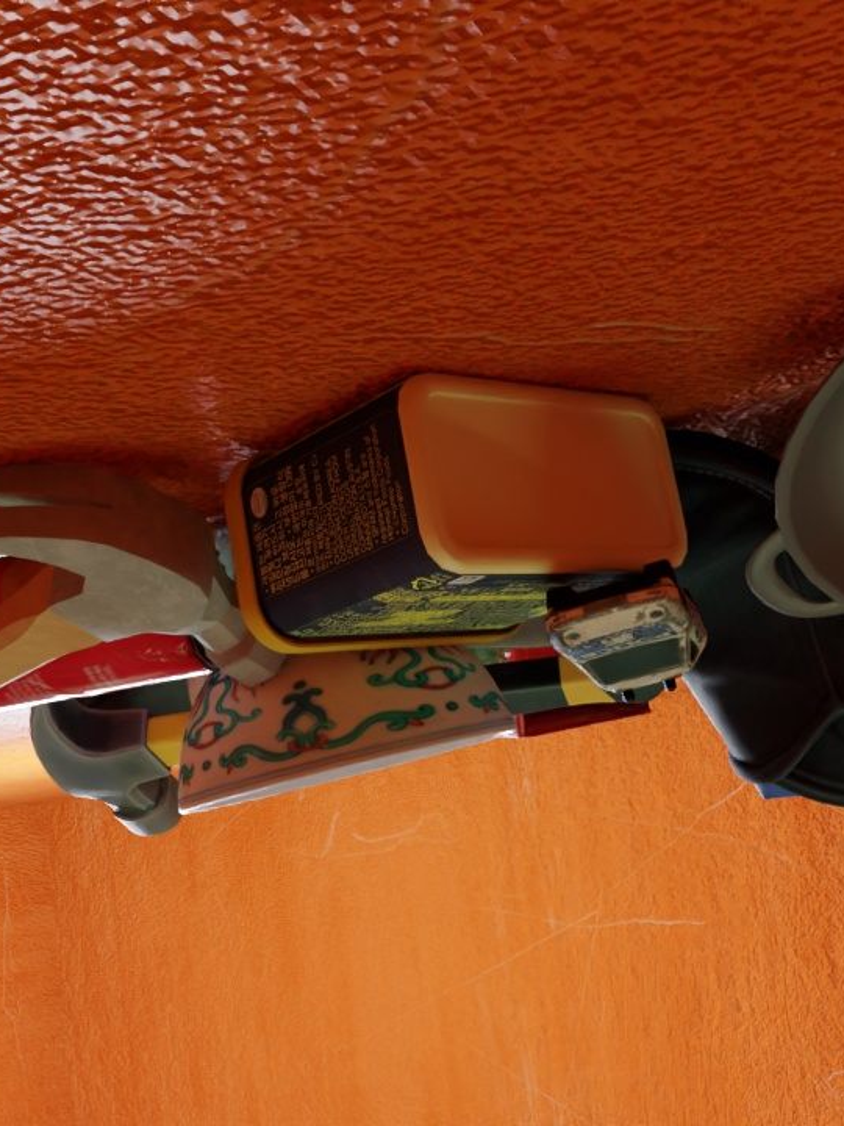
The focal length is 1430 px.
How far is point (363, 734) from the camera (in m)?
0.570
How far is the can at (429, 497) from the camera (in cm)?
52.6
